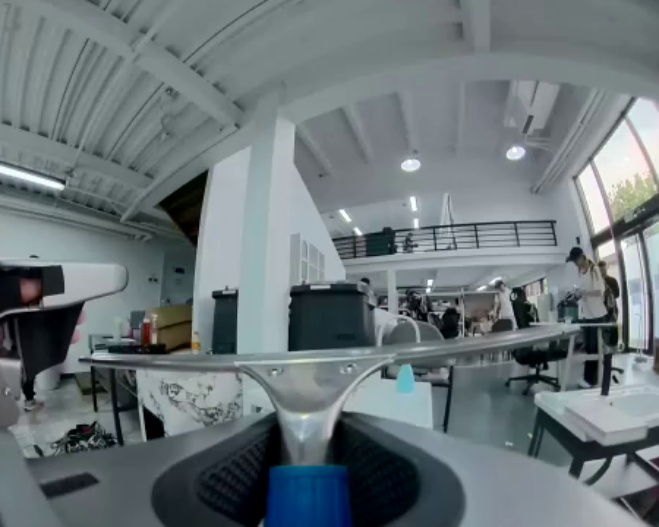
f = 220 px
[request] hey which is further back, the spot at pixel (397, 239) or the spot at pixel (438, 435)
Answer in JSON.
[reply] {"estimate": "spot at pixel (397, 239)"}
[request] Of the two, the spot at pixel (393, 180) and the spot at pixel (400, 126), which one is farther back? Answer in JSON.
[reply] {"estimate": "spot at pixel (393, 180)"}
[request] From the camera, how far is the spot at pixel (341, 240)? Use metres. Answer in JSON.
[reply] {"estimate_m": 6.98}
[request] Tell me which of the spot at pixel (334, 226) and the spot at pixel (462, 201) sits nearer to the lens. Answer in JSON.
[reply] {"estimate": "spot at pixel (462, 201)"}
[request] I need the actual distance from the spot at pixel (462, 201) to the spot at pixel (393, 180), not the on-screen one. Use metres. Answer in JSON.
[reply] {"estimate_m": 1.99}
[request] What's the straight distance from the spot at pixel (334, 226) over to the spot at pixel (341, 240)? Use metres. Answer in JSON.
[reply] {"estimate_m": 0.62}
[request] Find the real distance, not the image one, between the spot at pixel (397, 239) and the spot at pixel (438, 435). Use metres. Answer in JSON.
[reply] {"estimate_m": 6.70}
